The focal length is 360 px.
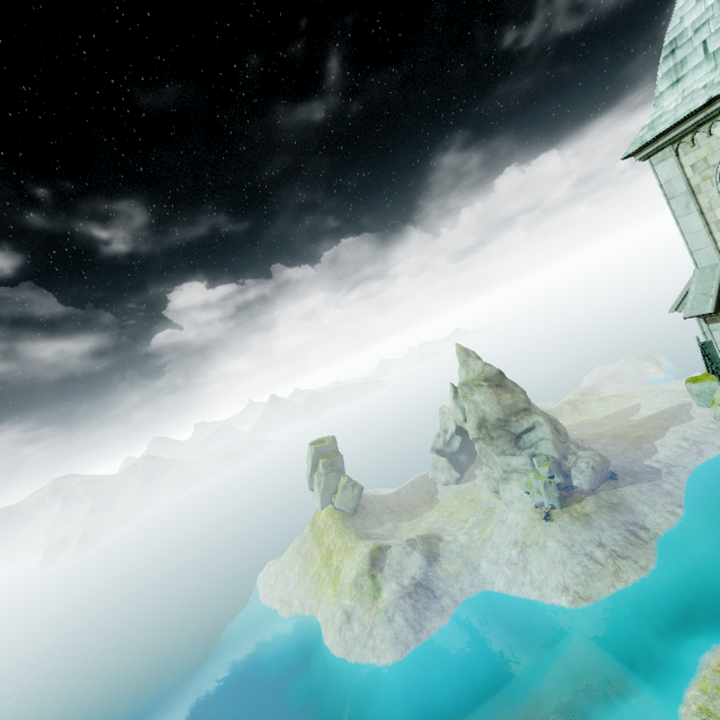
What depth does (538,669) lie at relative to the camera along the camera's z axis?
42594mm

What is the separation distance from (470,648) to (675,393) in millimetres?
69746

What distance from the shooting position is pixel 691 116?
37.4ft

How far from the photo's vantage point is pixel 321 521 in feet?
256

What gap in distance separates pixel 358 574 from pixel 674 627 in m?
41.6

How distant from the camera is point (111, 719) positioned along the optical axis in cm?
7225

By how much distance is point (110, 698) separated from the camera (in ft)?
257

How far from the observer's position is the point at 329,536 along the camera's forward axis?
74.2 metres

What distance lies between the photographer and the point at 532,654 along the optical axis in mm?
44219

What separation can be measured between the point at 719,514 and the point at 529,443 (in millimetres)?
25397

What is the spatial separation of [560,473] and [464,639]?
2870 centimetres

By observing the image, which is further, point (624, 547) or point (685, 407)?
point (685, 407)

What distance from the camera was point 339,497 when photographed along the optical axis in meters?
78.8

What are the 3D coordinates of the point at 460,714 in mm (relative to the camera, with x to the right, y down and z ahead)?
(11965, 42180, 42781)

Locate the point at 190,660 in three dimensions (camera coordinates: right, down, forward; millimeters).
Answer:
(-36626, 65099, 77875)

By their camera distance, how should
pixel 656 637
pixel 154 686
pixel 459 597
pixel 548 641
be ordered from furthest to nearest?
pixel 154 686
pixel 459 597
pixel 548 641
pixel 656 637

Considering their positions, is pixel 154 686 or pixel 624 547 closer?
pixel 624 547

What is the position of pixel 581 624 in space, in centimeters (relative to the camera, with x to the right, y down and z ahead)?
(2690, 3224, 4381)

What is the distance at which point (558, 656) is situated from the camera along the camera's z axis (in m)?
43.0

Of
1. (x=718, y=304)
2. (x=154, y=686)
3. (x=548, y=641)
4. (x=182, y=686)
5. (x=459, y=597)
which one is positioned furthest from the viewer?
(x=154, y=686)

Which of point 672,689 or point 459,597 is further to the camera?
point 459,597

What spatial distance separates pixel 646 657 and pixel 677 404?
5490 cm

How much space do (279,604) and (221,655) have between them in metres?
14.3
